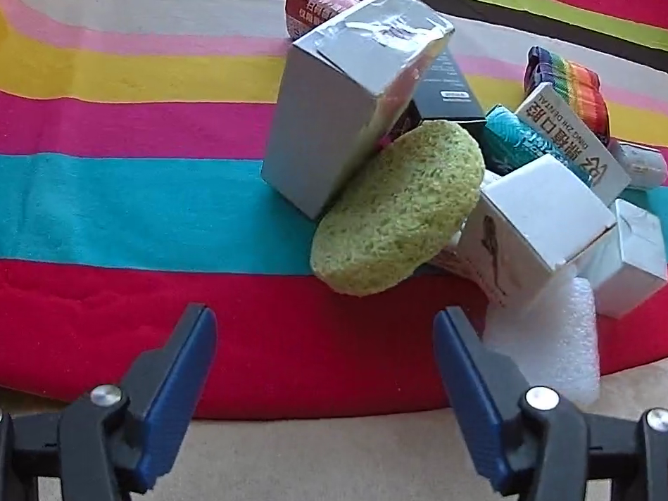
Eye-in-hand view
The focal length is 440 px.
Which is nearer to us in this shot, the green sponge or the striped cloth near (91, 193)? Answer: green sponge
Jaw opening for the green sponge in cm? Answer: 7.2
